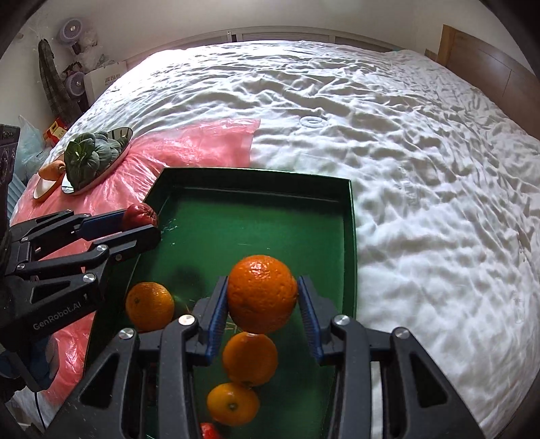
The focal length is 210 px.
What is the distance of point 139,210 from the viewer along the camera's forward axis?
138 millimetres

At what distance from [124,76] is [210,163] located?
44.06 inches

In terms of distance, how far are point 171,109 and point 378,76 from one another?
0.637 m

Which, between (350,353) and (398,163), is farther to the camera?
(398,163)

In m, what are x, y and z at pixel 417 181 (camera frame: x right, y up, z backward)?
(0.207, 0.055, -0.236)

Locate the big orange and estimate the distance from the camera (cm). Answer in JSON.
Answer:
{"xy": [262, 294], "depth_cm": 9.4}

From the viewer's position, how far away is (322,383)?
12.3 centimetres

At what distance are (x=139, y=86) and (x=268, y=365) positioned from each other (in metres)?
0.909

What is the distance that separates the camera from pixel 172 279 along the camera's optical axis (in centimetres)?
18.0

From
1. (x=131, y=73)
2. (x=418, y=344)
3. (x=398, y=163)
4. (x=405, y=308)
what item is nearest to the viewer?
(x=418, y=344)

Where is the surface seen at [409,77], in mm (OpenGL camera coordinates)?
(591, 605, -576)

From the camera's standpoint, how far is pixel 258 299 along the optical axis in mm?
93

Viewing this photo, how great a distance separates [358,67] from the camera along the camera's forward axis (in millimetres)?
536

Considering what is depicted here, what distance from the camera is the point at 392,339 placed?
0.061 metres

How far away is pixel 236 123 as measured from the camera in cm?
24.8

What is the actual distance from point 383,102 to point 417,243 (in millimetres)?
363

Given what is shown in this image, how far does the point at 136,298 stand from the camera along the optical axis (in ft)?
0.438

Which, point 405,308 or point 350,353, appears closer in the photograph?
point 350,353
